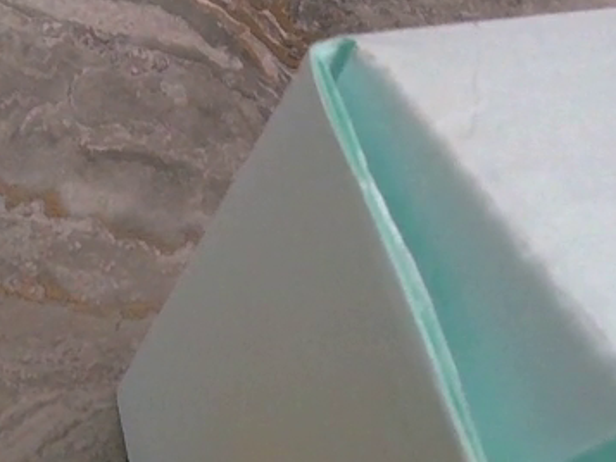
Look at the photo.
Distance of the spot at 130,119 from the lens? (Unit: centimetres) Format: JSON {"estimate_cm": 16.0}
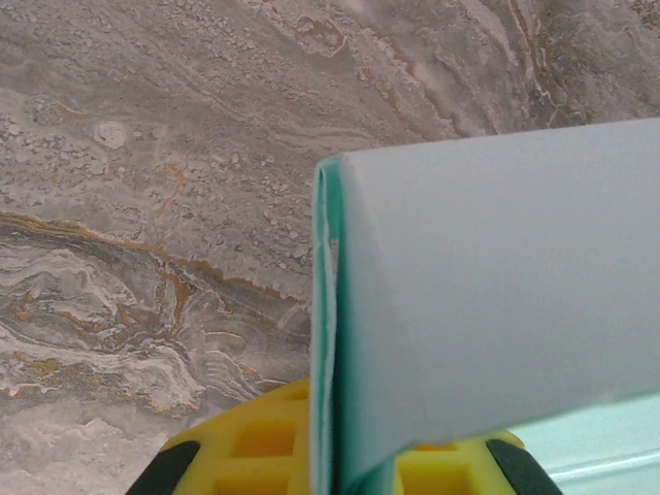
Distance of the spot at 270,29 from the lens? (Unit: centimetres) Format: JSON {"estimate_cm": 16.6}
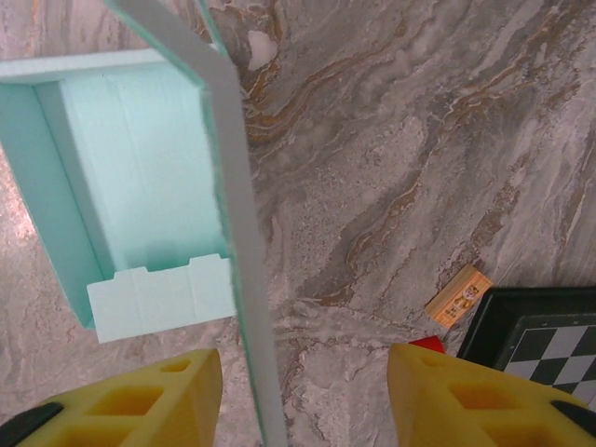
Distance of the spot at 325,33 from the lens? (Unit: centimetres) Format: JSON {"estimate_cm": 21.9}
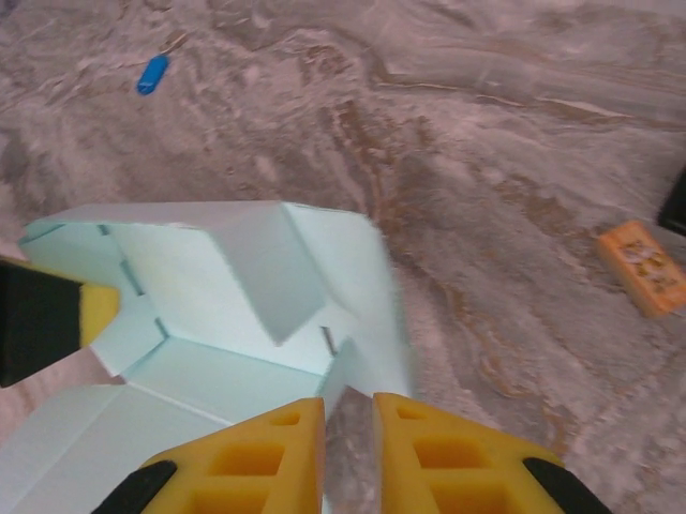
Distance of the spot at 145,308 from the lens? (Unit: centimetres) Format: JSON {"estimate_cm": 26.2}
